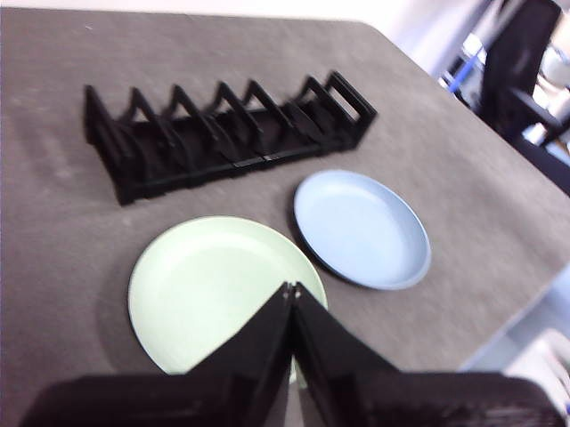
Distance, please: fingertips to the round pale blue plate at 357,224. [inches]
17.6 inches
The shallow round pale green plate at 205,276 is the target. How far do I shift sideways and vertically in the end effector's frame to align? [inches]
3.6 inches to the left, 5.5 inches down
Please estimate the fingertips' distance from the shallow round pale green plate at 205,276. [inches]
12.3 inches
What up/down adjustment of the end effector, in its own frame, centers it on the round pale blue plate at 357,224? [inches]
5.6 inches down
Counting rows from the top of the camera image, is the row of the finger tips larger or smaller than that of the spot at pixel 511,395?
smaller
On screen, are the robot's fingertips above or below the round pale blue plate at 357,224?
below
